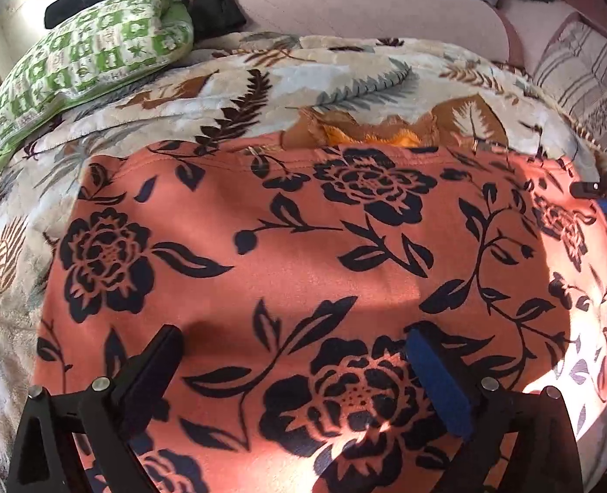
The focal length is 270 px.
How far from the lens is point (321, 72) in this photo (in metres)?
0.30

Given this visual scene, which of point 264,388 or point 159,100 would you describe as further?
point 159,100

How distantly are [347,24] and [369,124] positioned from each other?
1.081 feet

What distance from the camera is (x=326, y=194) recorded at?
146 mm

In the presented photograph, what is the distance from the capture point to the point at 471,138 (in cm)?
21.0

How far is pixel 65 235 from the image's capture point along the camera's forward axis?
0.12 meters

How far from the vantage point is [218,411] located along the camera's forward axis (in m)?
0.09

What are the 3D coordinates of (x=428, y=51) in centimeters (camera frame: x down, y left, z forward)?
(-36.7, -24.1, 36.3)

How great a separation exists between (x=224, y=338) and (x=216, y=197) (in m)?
0.08

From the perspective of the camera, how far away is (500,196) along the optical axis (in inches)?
5.88

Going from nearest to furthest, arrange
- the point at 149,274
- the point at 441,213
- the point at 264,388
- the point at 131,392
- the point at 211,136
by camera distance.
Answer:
1. the point at 131,392
2. the point at 264,388
3. the point at 149,274
4. the point at 441,213
5. the point at 211,136

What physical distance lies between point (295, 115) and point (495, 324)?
24.2 centimetres

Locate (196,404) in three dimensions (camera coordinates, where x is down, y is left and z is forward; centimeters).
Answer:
(6.4, 4.3, 8.7)

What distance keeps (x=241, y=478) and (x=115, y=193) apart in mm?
183

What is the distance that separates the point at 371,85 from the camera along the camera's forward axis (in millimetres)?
285

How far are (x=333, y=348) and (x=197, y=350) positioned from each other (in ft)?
0.19

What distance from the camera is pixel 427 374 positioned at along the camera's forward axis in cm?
8.2

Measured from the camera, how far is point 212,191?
14.0 cm

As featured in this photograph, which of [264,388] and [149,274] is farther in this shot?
[149,274]

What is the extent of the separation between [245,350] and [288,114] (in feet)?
0.74

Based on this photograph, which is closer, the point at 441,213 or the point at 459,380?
the point at 459,380

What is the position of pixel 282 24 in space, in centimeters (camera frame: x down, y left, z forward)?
(-40.0, 3.2, 35.6)

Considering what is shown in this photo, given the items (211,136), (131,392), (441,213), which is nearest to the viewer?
(131,392)
